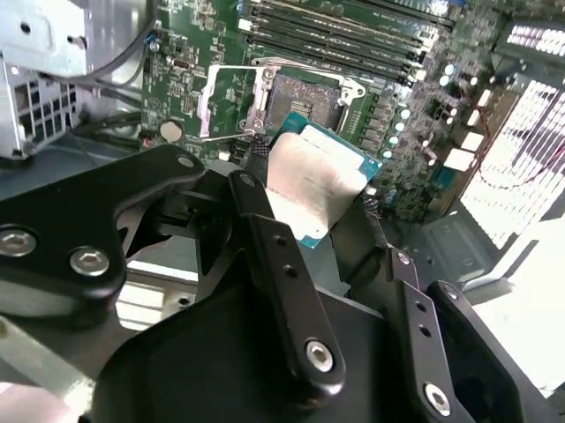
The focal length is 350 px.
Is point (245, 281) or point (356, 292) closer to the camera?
point (245, 281)

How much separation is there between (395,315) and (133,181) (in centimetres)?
7.4

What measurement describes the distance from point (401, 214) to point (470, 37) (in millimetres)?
176

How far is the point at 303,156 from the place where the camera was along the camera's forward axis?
0.14 metres

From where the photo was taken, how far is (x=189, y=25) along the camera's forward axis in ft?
0.94

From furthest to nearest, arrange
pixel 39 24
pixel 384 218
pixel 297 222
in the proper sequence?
pixel 384 218 > pixel 39 24 > pixel 297 222

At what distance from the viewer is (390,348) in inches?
3.18

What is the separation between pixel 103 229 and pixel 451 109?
317 millimetres

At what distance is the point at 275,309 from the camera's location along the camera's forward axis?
0.07 metres

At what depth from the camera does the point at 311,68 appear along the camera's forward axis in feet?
0.98

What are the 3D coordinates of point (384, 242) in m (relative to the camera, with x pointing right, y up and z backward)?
(0.038, -0.012, -0.127)

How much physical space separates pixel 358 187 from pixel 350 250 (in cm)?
2.8

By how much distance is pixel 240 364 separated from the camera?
2.47 inches

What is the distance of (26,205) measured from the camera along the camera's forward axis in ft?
0.22

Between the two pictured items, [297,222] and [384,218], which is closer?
[297,222]

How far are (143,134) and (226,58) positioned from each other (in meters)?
0.11

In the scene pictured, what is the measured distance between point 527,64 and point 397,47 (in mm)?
99

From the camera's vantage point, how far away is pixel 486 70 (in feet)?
0.98

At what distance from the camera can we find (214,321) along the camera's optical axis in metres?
0.07

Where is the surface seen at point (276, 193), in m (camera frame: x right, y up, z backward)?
(-0.002, 0.007, -0.148)

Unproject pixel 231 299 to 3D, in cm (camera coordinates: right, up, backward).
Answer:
(-1.0, -1.9, -7.5)

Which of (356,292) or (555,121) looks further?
(555,121)

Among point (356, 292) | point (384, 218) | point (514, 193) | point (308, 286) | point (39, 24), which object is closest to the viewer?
point (308, 286)
